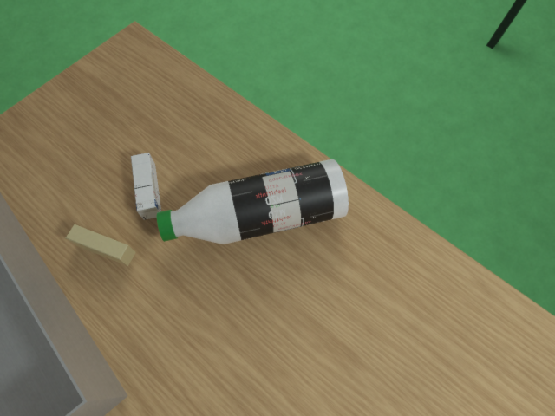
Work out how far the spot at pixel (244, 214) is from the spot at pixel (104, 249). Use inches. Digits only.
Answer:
5.7
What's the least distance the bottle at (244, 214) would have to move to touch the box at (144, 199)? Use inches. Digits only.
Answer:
0.5
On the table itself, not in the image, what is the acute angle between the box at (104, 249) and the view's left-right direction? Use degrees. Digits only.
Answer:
21
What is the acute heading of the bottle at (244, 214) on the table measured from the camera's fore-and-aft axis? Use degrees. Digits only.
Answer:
73
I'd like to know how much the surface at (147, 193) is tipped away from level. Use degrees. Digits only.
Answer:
0
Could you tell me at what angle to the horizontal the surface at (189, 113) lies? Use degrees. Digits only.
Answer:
0
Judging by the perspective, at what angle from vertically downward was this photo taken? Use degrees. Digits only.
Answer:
24
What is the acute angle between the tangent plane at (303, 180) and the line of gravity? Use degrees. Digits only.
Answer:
86
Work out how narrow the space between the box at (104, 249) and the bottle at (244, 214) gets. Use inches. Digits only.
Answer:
1.4
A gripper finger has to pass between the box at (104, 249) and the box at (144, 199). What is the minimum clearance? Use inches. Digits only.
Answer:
1.4
